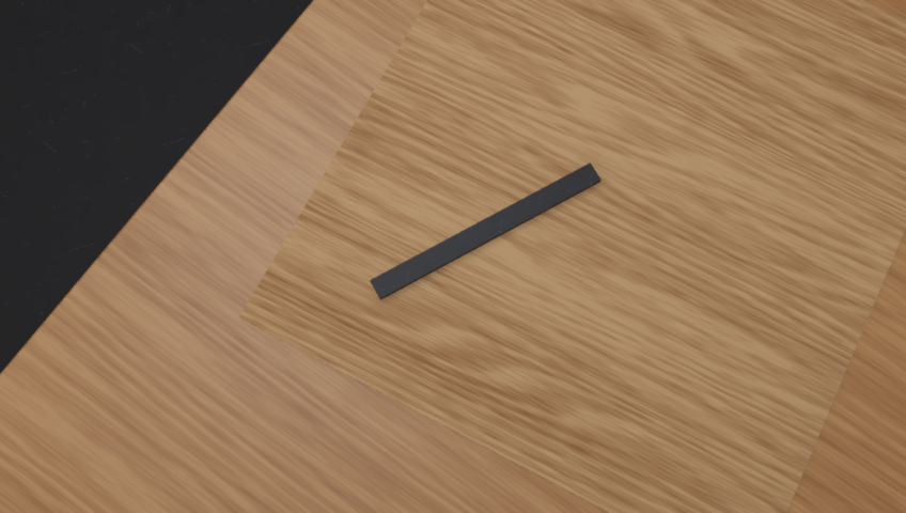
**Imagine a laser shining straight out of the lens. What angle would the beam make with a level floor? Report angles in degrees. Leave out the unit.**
74

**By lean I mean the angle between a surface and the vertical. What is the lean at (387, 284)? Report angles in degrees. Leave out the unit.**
90

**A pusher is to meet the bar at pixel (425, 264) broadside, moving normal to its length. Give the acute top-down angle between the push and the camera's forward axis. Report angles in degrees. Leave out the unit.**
29

